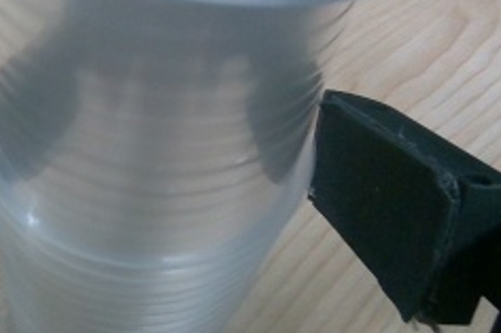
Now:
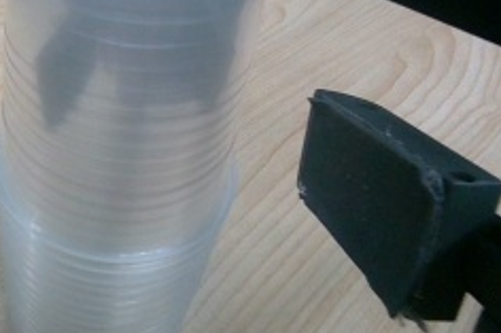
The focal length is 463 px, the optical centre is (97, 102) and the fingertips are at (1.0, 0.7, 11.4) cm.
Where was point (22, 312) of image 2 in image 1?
[25, 316]
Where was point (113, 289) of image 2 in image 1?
[135, 296]
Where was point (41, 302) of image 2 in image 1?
[44, 309]
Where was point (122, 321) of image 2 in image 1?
[147, 331]
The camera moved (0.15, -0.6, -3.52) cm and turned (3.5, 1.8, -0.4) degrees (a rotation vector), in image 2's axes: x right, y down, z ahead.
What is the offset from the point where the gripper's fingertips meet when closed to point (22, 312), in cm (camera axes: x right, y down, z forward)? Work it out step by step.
Match in image 1: (25, 316)
Lens distortion: small
Without the rotation = (25, 316) rotated by (-3.5, -1.8, 0.4) degrees = (6, 352)
Disparity in y = 352 - 312 = 40 px
Pixels from centre = 352 - 102 = 250 px
Depth = (focal length · move down - pixels from centre · move ahead) / disparity = (463 · (-0.6) - 250 · (-3.52)) / 40 = (-277.8 - (-880)) / 40 = 602.2 / 40 = 15.1 cm
Right of the camera = (x - centre x) · depth / focal length = (22 - 97) · 15.1 / 463 = -2.4 cm
Down from the camera = (y - centre y) · depth / focal length = (312 - 102) · 15.1 / 463 = 6.8 cm
From the fingertips = (right, down, depth) - fingertips = (-2.4, 6.8, 15.1) - (1.0, 0.7, 11.4) = (-3.4, 6.1, 3.7) cm
Between the fingers? no
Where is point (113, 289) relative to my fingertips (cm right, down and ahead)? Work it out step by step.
Match in image 1: (135, 296)
Lens distortion: small
Without the rotation = (135, 296) rotated by (-3.5, -1.8, 0.4) degrees = (120, 330)
Disparity in y = 330 - 289 = 41 px
Pixels from centre = 330 - 102 = 228 px
Depth = (focal length · move down - pixels from centre · move ahead) / disparity = (463 · (-0.6) - 228 · (-3.52)) / 41 = (-277.8 - (-802.56)) / 41 = 524.76 / 41 = 12.8 cm
Right of the camera = (x - centre x) · depth / focal length = (113 - 97) · 12.8 / 463 = 0.4 cm
Down from the camera = (y - centre y) · depth / focal length = (289 - 102) · 12.8 / 463 = 5.2 cm
From the fingertips = (right, down, depth) - fingertips = (0.4, 5.2, 12.8) - (1.0, 0.7, 11.4) = (-0.6, 4.5, 1.4) cm
Between the fingers? no
